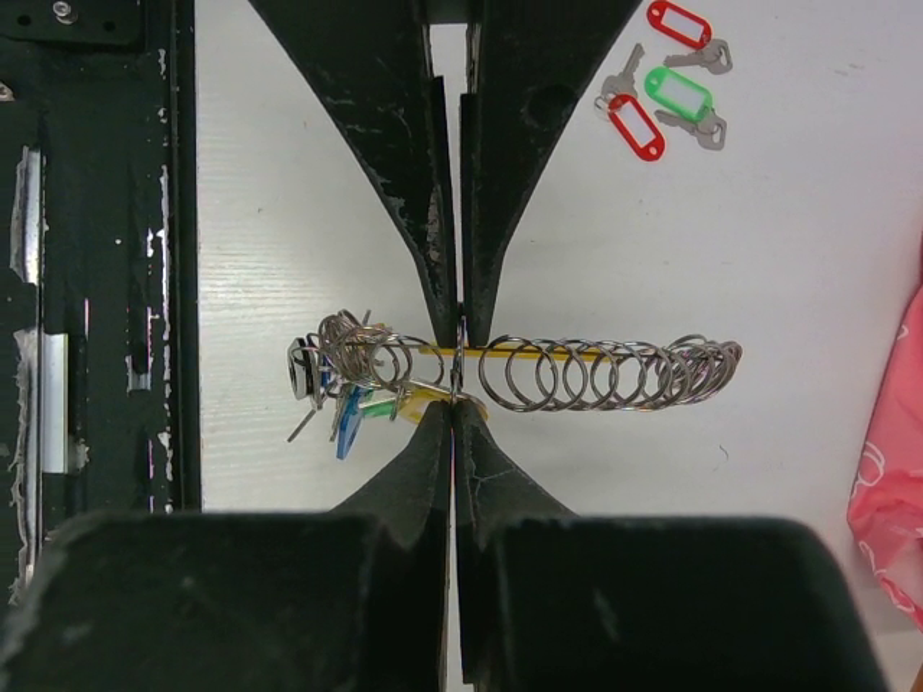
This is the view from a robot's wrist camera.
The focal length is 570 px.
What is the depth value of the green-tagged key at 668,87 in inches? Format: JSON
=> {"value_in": 14.7}
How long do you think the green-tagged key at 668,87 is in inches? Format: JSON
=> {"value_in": 2.0}
